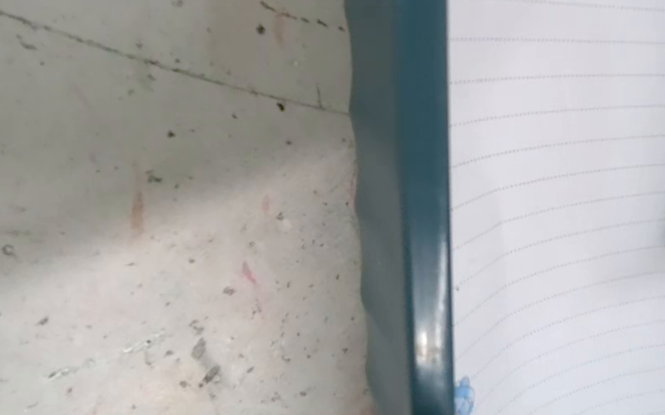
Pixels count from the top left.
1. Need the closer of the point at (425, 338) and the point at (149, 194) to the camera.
the point at (425, 338)
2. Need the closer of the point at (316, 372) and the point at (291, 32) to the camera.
the point at (291, 32)
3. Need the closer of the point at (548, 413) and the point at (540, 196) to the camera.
the point at (540, 196)
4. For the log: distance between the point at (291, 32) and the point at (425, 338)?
about 0.083 m
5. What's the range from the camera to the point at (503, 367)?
about 0.170 m
